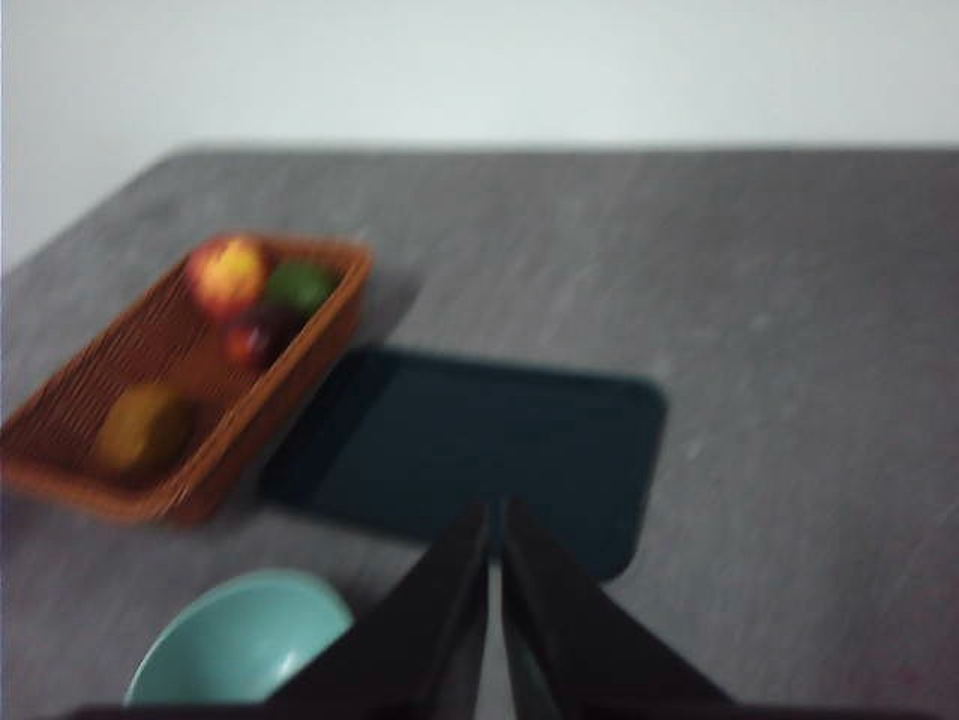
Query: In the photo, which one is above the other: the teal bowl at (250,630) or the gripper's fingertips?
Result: The gripper's fingertips.
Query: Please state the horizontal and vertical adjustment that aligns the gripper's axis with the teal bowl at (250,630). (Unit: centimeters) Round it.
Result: Left by 14 centimeters, down by 21 centimeters.
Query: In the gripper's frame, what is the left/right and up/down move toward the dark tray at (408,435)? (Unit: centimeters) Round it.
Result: Left by 6 centimeters, down by 16 centimeters.
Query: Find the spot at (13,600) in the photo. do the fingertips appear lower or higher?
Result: Higher.
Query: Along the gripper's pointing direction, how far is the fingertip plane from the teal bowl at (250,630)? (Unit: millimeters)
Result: About 200 millimeters.
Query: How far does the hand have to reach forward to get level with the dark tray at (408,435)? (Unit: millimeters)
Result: About 338 millimeters.
